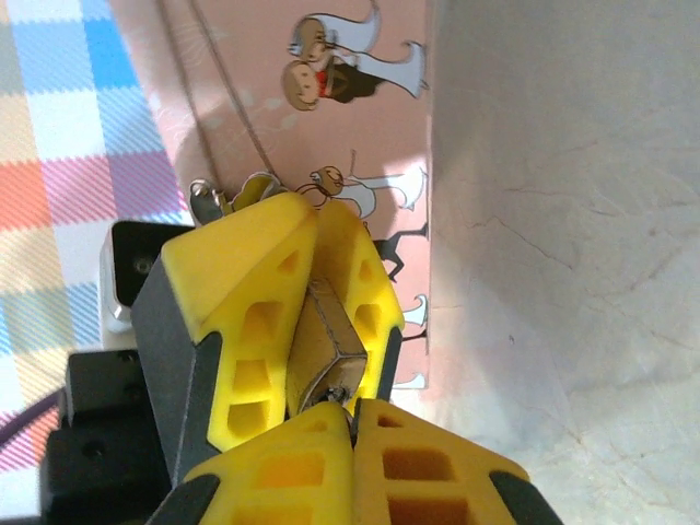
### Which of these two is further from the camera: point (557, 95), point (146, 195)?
point (146, 195)

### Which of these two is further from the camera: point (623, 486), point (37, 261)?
point (37, 261)

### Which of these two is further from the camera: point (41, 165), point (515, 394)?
point (41, 165)

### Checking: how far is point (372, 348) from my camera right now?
117 millimetres

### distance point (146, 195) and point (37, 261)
176 millimetres

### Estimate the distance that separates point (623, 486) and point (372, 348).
104 millimetres

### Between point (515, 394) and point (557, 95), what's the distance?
138 millimetres

